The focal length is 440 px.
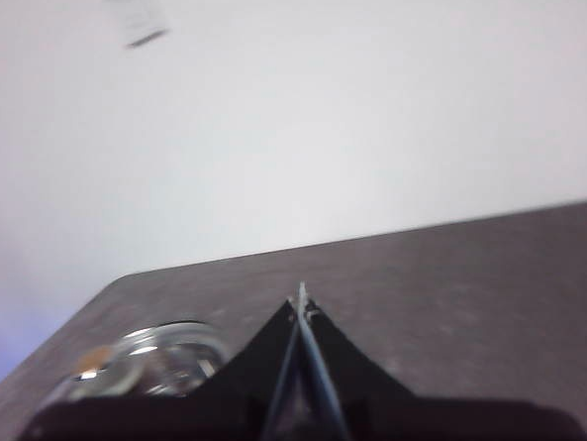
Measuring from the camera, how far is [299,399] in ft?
0.421

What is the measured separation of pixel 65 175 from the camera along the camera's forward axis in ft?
3.379

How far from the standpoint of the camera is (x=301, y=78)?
0.766 metres

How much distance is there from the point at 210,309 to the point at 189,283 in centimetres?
14.6

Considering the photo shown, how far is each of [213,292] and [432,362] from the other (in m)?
0.467

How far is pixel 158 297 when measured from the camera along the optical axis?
0.928m

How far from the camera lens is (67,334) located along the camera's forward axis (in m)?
0.926

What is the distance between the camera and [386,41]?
698mm

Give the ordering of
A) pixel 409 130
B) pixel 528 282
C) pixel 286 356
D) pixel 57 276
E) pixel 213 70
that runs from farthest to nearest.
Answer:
pixel 57 276, pixel 213 70, pixel 409 130, pixel 528 282, pixel 286 356

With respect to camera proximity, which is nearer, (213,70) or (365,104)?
(365,104)

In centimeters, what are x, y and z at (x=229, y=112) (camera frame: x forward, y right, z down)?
(83.7, -12.0, -20.2)

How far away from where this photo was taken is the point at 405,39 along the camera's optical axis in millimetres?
688

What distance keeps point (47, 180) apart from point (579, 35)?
1078 millimetres

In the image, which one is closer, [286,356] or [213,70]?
[286,356]

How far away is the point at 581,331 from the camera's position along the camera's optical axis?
0.480 m

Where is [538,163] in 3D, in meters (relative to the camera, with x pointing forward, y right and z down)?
(0.706, 0.389, -0.091)

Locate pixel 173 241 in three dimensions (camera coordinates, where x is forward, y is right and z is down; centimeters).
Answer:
(103.0, -27.5, 4.8)

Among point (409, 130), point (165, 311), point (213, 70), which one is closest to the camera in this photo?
point (409, 130)

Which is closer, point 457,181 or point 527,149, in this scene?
point 527,149

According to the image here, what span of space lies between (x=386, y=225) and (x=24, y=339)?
1.221m

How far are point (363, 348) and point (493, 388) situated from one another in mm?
167

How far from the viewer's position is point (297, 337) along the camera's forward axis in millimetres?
107

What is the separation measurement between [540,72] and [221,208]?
62.2cm
